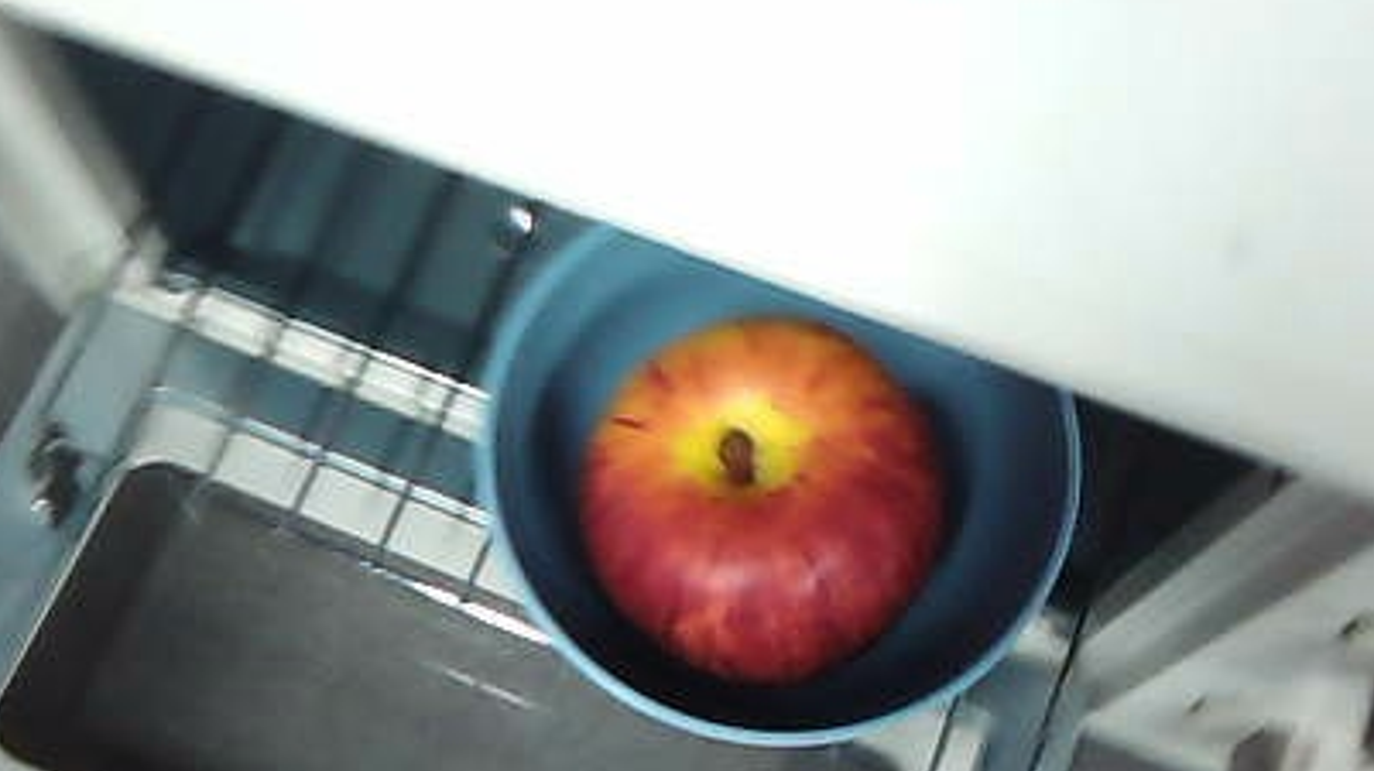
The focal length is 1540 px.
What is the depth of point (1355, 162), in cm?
24.6
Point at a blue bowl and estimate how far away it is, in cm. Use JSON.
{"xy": [611, 296], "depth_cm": 31.2}
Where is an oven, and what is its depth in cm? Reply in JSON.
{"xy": [231, 39], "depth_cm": 25.5}
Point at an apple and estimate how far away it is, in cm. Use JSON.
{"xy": [765, 478], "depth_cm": 29.8}
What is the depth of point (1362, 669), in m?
0.29
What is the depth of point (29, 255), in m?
0.37
